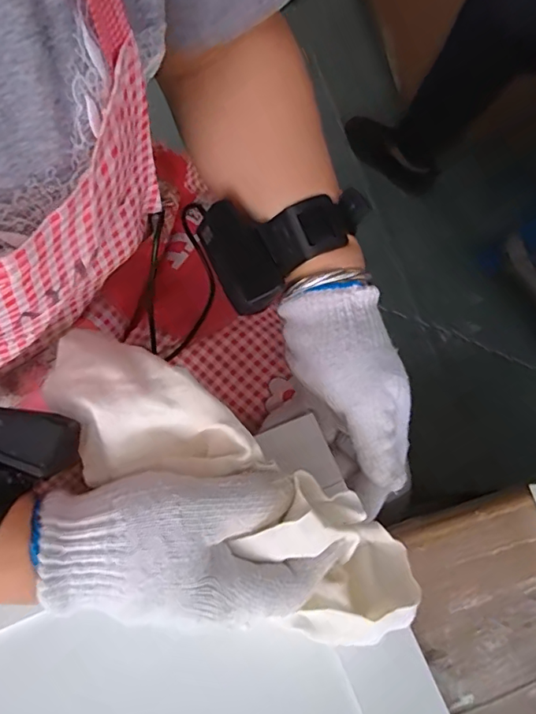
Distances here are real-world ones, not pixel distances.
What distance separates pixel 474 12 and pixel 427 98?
22.1cm

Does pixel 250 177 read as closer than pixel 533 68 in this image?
Yes

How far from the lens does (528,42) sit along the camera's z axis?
884mm

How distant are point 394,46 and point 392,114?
15.7 centimetres

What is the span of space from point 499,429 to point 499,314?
28.2cm

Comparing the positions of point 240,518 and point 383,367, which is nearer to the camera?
point 240,518

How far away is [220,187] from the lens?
0.348 meters

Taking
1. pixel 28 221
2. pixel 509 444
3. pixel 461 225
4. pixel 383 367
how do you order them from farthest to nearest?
1. pixel 461 225
2. pixel 509 444
3. pixel 383 367
4. pixel 28 221

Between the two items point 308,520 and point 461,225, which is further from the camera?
point 461,225

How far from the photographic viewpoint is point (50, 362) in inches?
15.13

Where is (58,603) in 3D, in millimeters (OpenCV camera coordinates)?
(-96, 113, 241)

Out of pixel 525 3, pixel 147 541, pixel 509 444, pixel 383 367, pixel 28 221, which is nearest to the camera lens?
pixel 28 221

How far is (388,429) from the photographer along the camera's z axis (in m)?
0.323

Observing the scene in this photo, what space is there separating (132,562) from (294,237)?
20.6 centimetres

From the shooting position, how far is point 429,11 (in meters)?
1.210

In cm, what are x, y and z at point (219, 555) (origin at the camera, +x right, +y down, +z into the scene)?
(-2.4, 9.7, 25.6)

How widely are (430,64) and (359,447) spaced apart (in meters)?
1.153

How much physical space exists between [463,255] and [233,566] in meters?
1.239

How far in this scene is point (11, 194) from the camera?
20.8cm

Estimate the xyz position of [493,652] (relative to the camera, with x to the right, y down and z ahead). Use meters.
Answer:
(0.143, 0.187, 0.333)

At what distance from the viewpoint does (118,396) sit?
0.274 metres

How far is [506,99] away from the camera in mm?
1052

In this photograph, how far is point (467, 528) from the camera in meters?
0.357
